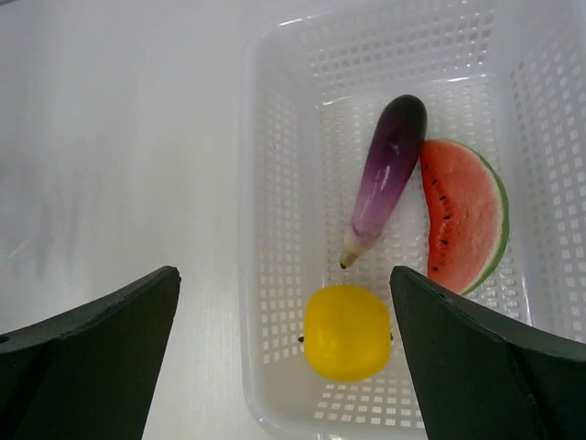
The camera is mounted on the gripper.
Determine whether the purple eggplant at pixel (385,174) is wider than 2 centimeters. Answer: Yes
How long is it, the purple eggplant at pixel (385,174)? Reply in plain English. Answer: The longest measurement of the purple eggplant at pixel (385,174) is around 15.1 centimeters.
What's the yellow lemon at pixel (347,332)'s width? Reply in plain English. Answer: A grasp on the yellow lemon at pixel (347,332) requires a jaw opening of about 7.0 centimeters.
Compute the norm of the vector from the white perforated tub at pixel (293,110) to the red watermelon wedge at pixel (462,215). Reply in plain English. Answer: Taking depth into account, the white perforated tub at pixel (293,110) and the red watermelon wedge at pixel (462,215) are 18.8 centimeters apart.
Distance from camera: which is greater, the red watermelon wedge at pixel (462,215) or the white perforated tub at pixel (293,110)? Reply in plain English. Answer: Between the red watermelon wedge at pixel (462,215) and the white perforated tub at pixel (293,110), the one lying at greater depth is the white perforated tub.
